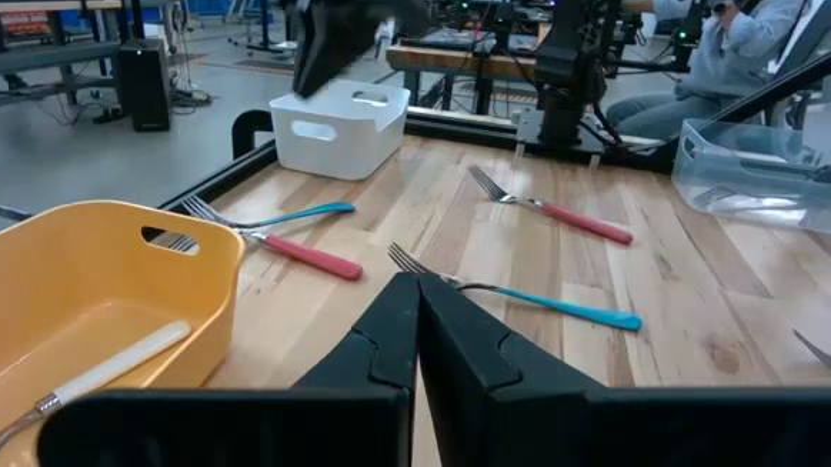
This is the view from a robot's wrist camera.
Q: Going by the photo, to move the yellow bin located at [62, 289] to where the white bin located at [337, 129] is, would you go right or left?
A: right
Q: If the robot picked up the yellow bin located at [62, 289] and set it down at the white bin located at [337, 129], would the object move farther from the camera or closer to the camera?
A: farther
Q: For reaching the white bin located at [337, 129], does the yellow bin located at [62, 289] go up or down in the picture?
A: up
